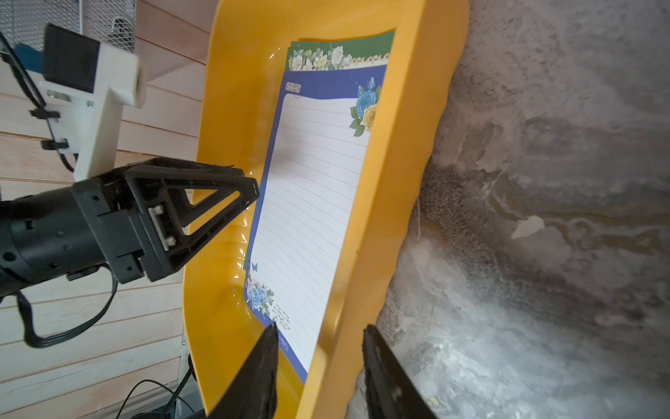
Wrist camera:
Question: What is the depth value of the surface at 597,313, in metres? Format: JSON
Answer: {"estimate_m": 0.088}

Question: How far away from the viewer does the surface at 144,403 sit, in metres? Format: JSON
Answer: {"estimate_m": 0.585}

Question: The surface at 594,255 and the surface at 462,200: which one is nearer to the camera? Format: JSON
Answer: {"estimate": "surface at 594,255"}

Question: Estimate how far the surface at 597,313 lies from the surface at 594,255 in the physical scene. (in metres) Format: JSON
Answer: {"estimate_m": 0.020}

